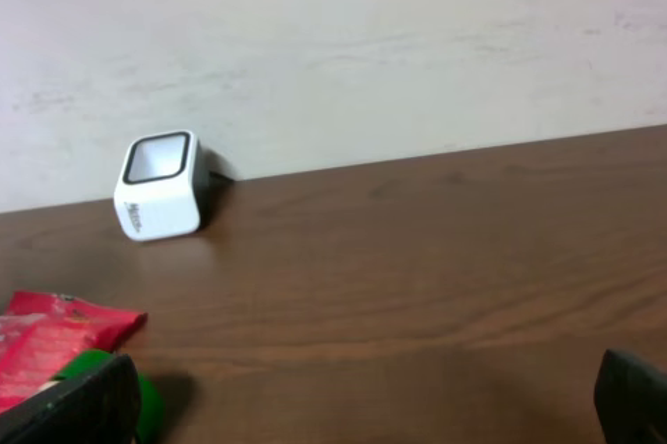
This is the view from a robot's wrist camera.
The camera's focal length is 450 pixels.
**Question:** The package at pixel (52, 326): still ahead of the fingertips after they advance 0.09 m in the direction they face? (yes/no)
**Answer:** yes

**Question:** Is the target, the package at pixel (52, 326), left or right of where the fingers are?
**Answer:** left

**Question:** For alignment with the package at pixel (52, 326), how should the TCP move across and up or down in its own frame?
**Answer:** 0.237 m to the left, 0.138 m down

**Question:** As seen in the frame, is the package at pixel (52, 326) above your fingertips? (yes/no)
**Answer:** yes

